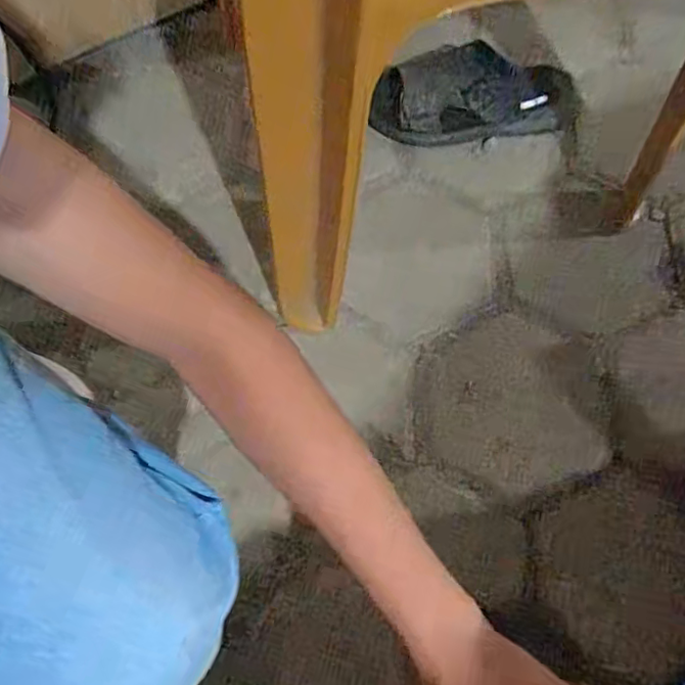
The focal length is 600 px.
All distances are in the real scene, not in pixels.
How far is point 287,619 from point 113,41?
74.3 cm

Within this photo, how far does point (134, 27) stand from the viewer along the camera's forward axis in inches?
30.84

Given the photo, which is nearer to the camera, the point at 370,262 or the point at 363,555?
the point at 363,555

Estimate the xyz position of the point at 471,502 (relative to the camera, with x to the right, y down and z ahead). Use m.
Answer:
(0.133, 0.164, 0.613)

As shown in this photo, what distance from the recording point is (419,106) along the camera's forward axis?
0.708m

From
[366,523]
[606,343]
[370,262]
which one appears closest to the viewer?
[366,523]

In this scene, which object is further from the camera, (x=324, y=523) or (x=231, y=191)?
(x=231, y=191)

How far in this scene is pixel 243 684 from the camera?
0.561 meters

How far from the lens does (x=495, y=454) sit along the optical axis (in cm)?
62.2

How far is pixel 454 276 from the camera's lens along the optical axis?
0.698 m

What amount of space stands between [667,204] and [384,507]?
1.872ft

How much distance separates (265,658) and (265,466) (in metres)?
0.295

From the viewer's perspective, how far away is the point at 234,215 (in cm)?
79.5

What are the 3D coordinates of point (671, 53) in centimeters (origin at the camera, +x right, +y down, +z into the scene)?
(42.4, -37.2, 77.0)

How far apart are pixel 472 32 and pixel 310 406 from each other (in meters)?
0.597

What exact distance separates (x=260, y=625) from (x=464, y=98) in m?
0.615

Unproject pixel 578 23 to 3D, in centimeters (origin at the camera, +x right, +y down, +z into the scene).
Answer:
(28.8, -39.1, 73.2)

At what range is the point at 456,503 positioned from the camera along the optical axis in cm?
61.3

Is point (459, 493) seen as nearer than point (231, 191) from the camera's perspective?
Yes

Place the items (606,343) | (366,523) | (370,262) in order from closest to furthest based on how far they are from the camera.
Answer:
(366,523)
(606,343)
(370,262)

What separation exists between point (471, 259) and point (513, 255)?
4.9cm

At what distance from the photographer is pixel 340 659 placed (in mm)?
561

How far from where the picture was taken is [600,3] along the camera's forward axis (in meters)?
0.691
